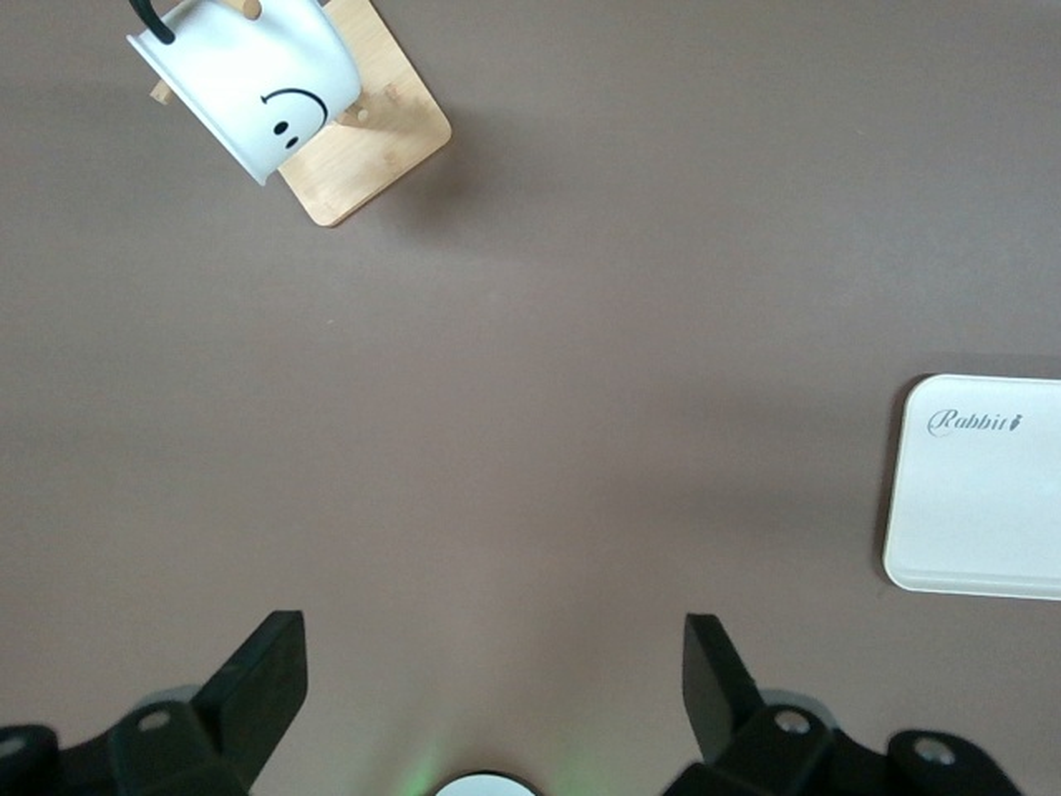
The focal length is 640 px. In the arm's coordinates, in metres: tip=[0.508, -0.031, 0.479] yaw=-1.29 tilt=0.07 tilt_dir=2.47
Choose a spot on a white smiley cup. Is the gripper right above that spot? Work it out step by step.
White smiley cup: pixel (249, 85)
Spot straight below the gripper: (553, 405)
Error right in the image ~ -0.145 m
Error up in the image ~ 0.208 m
Image right, in the arm's axes = (cos(yaw), sin(yaw)) = (cos(-1.29), sin(-1.29)) = (0.277, -0.961)
Image up, in the arm's axes = (-sin(yaw), cos(yaw)) = (0.961, 0.277)
Move = error right * image right + error up * image up = -0.145 * (0.277, -0.961) + 0.208 * (0.961, 0.277) = (0.160, 0.197) m
Target = tip + move = (0.508, -0.031) + (0.160, 0.197) = (0.668, 0.166) m
Length of the move = sqrt(0.160**2 + 0.197**2) = 0.254 m
Lined up (within 0.02 m)? 0.254 >= 0.02, so no
